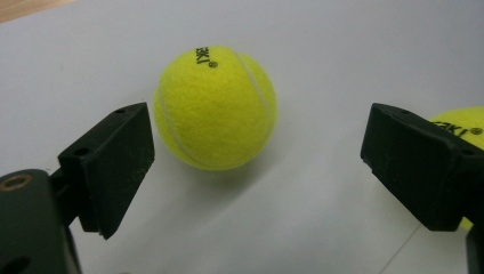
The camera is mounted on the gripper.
- depth of the tennis ball @ (216, 107): 0.105 metres
- grip width for the tennis ball @ (216, 107): 0.059 metres
